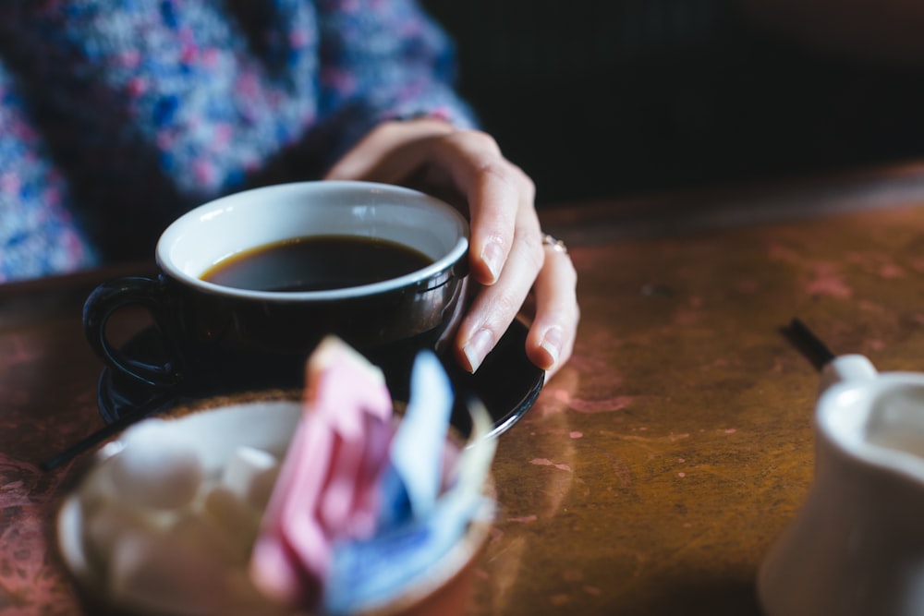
**Question:** If you stretched a string from the black coffee cup at pixel x=299, y=314 straight to the white rim of cup at pixel x=324, y=294, how long would it be? Report lengths in centimetres. Leave out the unit.
**Answer:** 1.0

**Question:** Of the pink paper packet at pixel x=325, y=476 and the white rim of cup at pixel x=324, y=294, name the bigger one.
**Answer:** white rim of cup

**Question:** The coffee cup handle is how far from the camera? Report lengths in centimetres. Leave out the unit.
**Answer:** 42.4

**Question:** Find the true width of the coffee cup handle. Report lengths in centimetres. Leave out the unit.
**Answer:** 2.7

**Question:** Along whichever side is longest, how long is the black coffee cup at pixel x=299, y=314? Report lengths in centimetres. Leave out the unit.
**Answer:** 13.5

